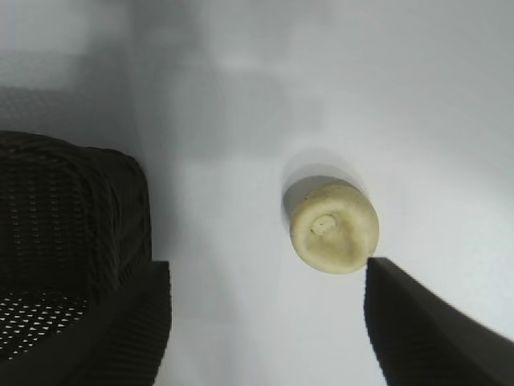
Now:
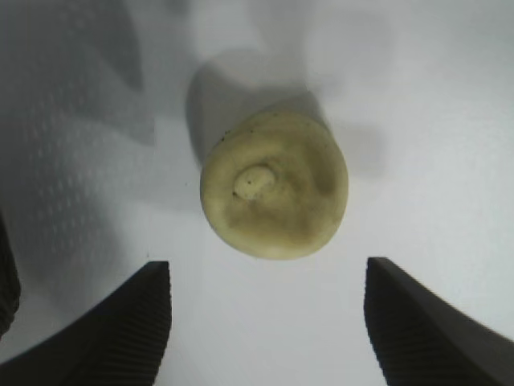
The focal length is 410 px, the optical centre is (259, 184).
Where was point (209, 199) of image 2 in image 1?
[297, 232]
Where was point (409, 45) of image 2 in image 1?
[418, 154]
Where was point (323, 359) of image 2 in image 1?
[354, 351]
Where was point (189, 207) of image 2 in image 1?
[275, 238]
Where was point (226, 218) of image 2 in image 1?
[305, 244]
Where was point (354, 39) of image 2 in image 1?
[386, 148]
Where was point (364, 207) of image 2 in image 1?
[387, 248]
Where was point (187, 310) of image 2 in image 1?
[265, 307]
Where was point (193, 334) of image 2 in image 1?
[267, 325]
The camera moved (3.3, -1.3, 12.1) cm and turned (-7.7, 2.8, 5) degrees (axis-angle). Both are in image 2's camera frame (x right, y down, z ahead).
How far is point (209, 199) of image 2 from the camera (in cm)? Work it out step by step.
Match in image 1: (297, 232)
Lens distortion: small
Corrected for the turn = (297, 232) rotated by (7.7, -2.8, -5) degrees = (278, 174)
Parallax in x = 278 - 209 = 69 px
Pixels from centre = 278 - 259 = 19 px
Depth = (focal length * move right - pixels from centre * move ahead) / parallax = (410 * 3.3 - 19 * 12.1) / 69 = (1353 - 229.9) / 69 = 1123.1 / 69 = 16.3 cm
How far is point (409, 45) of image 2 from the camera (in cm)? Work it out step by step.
Match in image 1: (418, 154)
Lens distortion: small
Corrected for the turn = (418, 154) rotated by (7.7, -2.8, -5) degrees = (393, 86)
Parallax in y = 86 - 45 = 41 px
Pixels from centre = 86 - 184 = -98 px
Depth = (focal length * move down - pixels from centre * move ahead) / parallax = (410 * (-1.3) - (-98) * 12.1) / 41 = (-533 - (-1185.8)) / 41 = 652.8 / 41 = 15.9 cm
